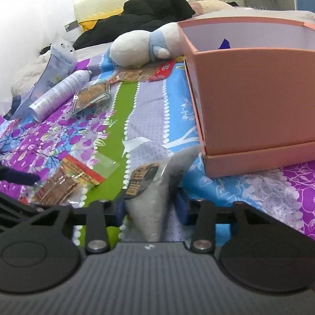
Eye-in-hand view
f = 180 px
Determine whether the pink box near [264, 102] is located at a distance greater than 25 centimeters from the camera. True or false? False.
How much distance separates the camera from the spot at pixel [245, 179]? 15.5 centimeters.
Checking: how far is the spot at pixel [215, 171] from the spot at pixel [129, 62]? 39.5 centimeters.
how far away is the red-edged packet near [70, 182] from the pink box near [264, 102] 22.2 centimeters.
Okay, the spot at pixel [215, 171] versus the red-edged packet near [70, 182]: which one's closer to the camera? The spot at pixel [215, 171].
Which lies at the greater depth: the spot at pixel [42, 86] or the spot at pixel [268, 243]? The spot at pixel [42, 86].
